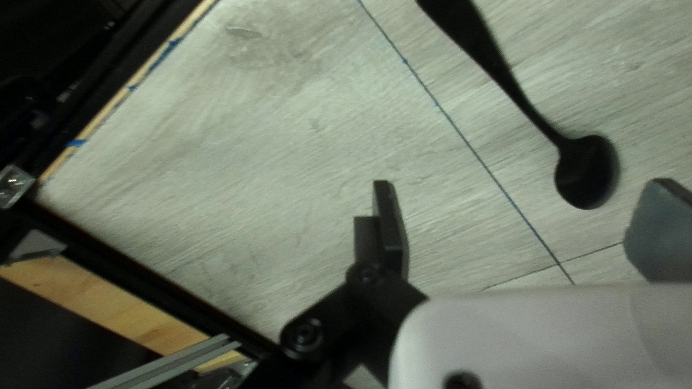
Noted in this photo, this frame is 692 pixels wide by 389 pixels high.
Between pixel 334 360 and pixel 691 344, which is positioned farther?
pixel 334 360

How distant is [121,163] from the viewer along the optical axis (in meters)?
0.304

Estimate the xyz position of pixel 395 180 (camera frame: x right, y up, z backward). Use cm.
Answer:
(3.5, 1.0, -29.1)

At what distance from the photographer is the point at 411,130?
262 mm

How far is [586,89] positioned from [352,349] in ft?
0.681

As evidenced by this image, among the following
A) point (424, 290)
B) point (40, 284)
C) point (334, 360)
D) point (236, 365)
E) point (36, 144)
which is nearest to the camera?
point (334, 360)

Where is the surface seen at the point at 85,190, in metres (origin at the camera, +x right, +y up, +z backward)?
(-0.206, 0.003, -0.327)

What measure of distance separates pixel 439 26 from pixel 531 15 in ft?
0.150

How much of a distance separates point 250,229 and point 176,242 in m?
0.074

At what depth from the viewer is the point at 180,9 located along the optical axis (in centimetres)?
22.5

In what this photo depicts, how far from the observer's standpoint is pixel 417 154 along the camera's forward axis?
0.273 meters

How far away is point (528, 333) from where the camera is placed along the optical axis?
76 mm

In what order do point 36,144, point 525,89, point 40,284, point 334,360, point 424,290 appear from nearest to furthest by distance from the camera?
point 334,360 < point 525,89 < point 36,144 < point 424,290 < point 40,284

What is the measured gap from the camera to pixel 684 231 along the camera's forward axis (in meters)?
0.127

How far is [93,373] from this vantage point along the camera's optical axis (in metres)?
0.482

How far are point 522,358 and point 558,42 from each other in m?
0.197

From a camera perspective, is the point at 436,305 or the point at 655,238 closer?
the point at 436,305

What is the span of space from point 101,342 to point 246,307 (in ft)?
0.696

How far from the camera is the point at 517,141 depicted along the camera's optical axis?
0.848 ft

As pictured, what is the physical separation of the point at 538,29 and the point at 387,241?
0.533 ft

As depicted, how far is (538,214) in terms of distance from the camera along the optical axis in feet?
0.982

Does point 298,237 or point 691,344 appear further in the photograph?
point 298,237

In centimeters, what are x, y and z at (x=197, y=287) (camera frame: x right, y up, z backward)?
(-14.8, -9.3, -41.1)
